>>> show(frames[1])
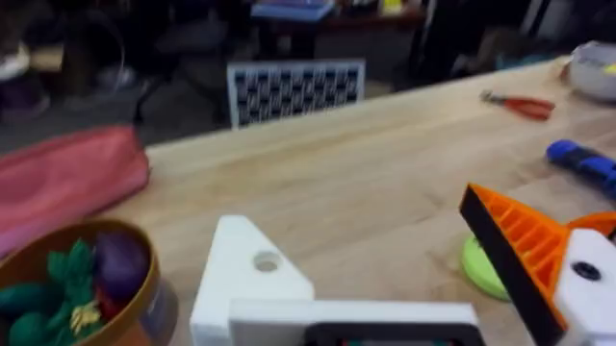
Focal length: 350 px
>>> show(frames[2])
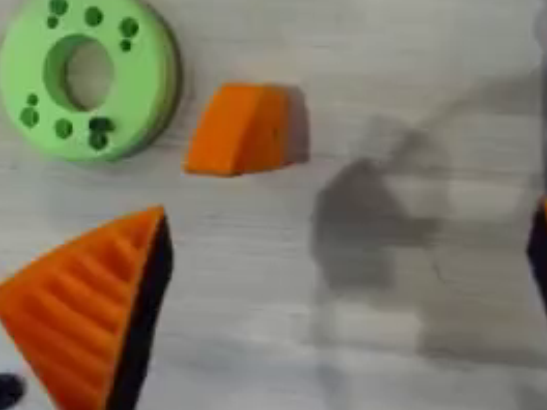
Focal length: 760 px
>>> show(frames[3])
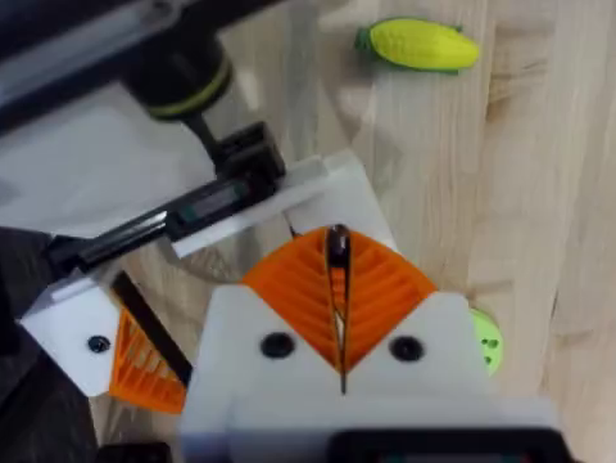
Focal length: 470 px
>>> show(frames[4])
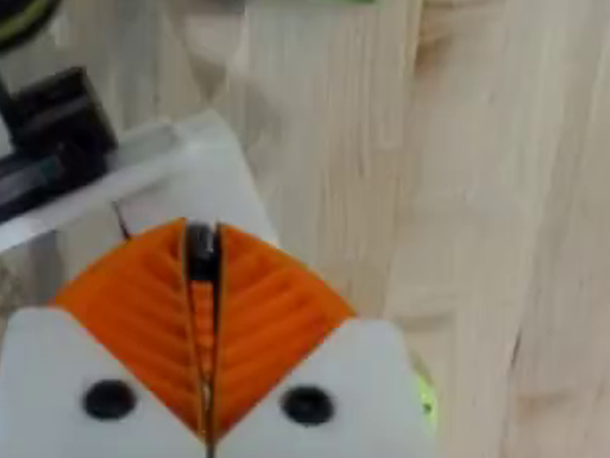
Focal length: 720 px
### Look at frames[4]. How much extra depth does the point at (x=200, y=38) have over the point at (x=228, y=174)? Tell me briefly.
It's 6.3 inches farther away.

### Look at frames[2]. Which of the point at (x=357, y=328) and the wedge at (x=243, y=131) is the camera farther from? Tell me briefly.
The point at (x=357, y=328), I'd say.

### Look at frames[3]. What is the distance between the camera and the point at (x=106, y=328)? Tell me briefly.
Roughly 8.8 inches.

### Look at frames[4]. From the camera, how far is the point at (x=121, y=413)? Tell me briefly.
I'd say 4.5 inches.

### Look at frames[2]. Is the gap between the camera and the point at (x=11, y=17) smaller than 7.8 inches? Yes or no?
No.

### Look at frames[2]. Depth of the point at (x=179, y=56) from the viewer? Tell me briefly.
It's about 15.2 inches away.

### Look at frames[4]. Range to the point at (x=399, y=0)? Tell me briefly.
It's roughly 15.0 inches from the lens.

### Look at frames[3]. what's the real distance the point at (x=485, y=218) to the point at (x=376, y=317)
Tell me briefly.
About 11.1 inches.

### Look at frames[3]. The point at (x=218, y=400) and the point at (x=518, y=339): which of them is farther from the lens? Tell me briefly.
It would be the point at (x=518, y=339).

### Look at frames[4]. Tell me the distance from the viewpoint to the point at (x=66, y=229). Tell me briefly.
Roughly 14.9 inches from the viewpoint.

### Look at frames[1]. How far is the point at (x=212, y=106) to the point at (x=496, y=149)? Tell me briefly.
84.8 inches or so.

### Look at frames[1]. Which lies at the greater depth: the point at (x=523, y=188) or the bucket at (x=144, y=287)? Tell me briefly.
The farther one is the point at (x=523, y=188).

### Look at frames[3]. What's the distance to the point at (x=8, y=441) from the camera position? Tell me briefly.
About 11.6 inches.

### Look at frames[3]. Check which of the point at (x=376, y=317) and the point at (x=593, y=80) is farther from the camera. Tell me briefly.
The point at (x=593, y=80), I'd say.

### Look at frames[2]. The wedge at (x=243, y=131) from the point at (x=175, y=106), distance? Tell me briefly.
~3.7 inches

